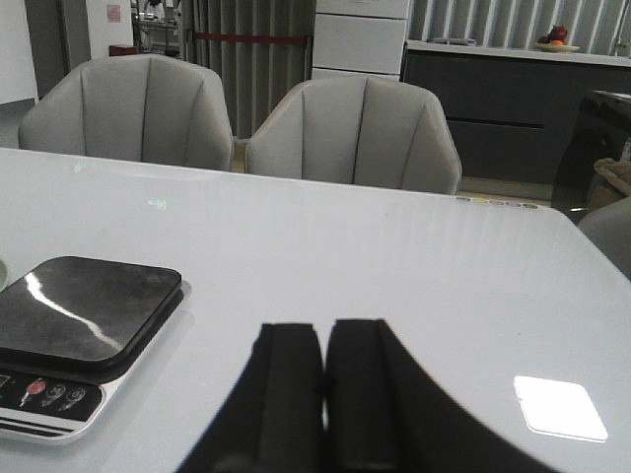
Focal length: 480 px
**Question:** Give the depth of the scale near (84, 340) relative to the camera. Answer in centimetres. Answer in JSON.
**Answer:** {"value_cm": 36.3}

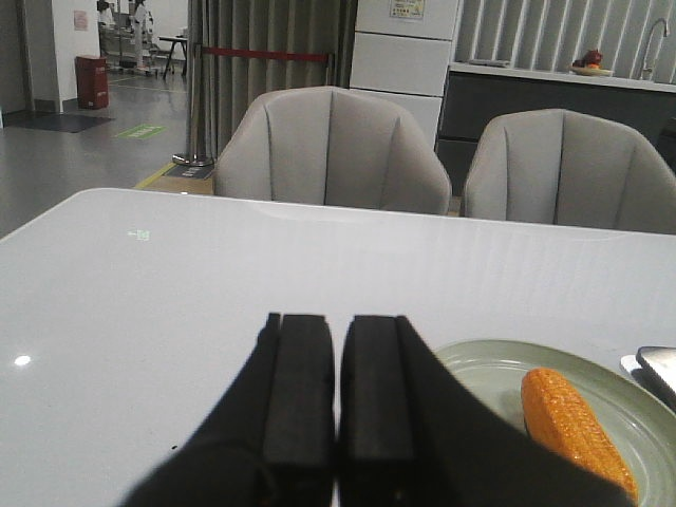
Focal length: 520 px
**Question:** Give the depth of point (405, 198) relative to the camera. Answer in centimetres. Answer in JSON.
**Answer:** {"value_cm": 112.3}

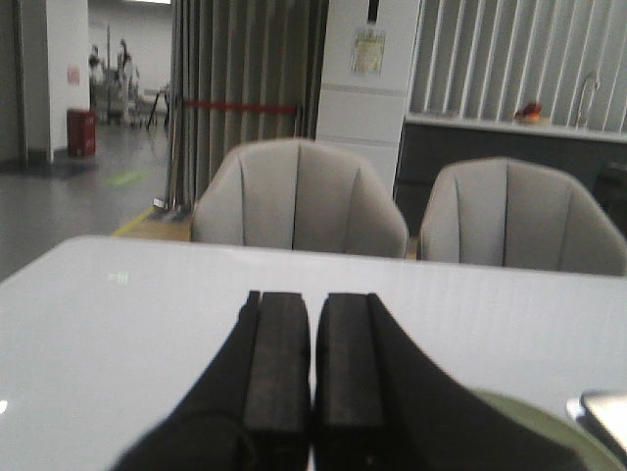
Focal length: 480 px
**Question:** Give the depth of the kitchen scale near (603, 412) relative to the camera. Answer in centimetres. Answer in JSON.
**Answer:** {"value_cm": 42.2}

